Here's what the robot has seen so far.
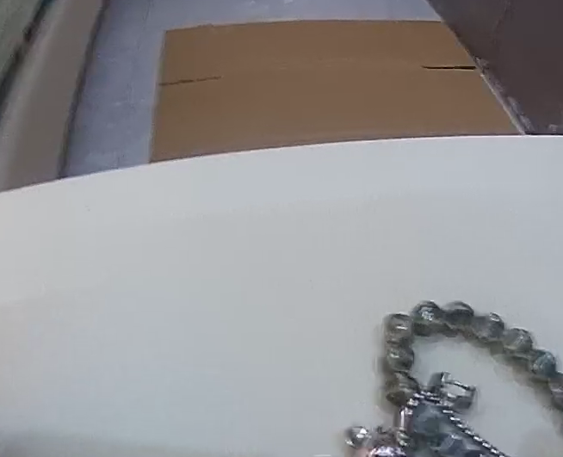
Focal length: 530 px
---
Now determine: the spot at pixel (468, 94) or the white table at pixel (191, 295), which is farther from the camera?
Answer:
the spot at pixel (468, 94)
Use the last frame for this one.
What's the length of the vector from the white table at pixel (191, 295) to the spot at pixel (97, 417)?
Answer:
about 1.8 in
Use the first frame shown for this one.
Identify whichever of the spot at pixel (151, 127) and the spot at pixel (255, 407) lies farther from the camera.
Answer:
the spot at pixel (151, 127)
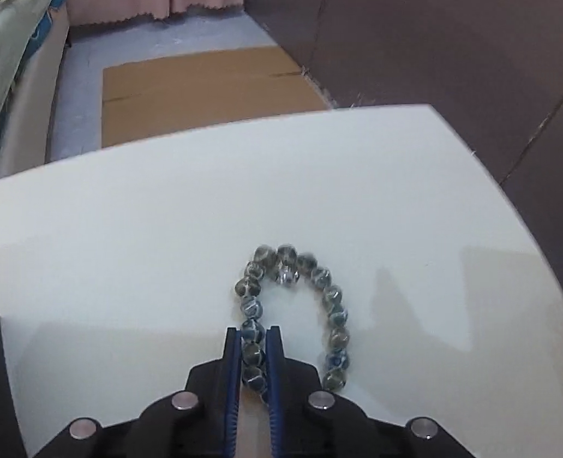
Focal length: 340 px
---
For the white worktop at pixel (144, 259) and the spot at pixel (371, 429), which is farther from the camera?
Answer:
the white worktop at pixel (144, 259)
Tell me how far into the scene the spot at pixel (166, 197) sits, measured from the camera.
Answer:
about 6.5 in
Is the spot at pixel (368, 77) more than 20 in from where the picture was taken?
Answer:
yes
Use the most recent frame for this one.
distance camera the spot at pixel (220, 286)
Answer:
about 5.7 in
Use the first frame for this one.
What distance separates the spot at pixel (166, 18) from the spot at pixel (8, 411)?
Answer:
about 50.7 in
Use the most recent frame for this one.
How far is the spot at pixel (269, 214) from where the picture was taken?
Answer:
about 6.7 in
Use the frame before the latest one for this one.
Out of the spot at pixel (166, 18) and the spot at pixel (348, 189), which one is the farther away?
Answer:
the spot at pixel (166, 18)
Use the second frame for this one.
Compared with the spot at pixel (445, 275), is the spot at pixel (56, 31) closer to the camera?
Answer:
no
